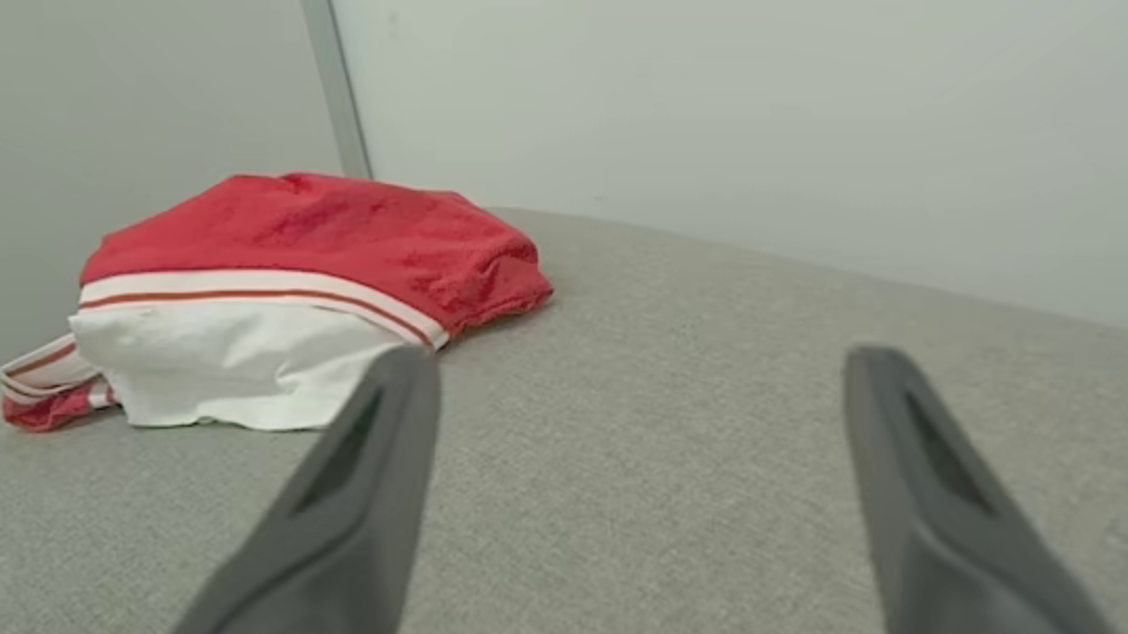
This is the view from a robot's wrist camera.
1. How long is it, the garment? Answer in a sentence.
Along its longest axis, the garment measures 20.0 centimetres.
